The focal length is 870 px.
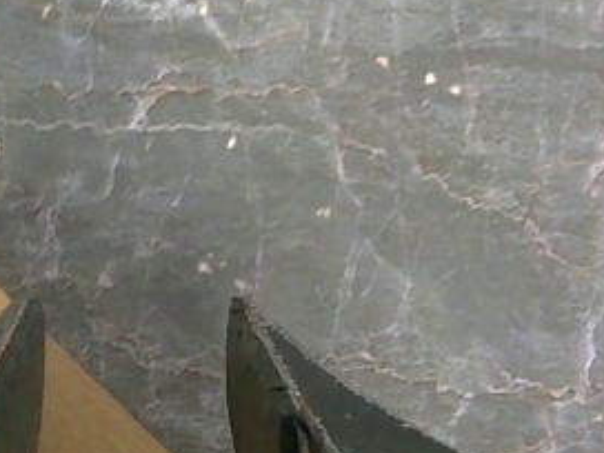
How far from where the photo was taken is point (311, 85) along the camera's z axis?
0.230 meters

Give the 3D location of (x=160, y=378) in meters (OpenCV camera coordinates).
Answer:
(-0.037, 0.039, 0.223)

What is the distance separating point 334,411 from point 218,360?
131 millimetres

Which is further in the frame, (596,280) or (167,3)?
(596,280)

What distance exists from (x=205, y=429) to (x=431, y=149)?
0.094m

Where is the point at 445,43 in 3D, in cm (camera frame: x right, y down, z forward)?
(3.7, -4.8, 23.8)

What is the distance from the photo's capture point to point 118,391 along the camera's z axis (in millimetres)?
220

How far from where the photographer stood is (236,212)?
0.742 feet

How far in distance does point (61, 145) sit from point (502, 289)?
0.123 meters

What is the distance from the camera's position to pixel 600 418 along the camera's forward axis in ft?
0.825

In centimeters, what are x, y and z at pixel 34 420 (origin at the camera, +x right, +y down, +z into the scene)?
(-4.0, 3.0, 12.8)

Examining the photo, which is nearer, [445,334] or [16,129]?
[16,129]

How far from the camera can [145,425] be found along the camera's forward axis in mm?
222

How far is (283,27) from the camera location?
0.228 m

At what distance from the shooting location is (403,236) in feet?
0.777

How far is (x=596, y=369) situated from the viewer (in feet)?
0.823

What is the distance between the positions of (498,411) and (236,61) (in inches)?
4.59

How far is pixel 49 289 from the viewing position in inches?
8.47

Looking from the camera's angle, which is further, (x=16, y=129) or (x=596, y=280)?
(x=596, y=280)

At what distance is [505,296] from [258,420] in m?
0.147

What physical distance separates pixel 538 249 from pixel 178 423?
0.348 ft
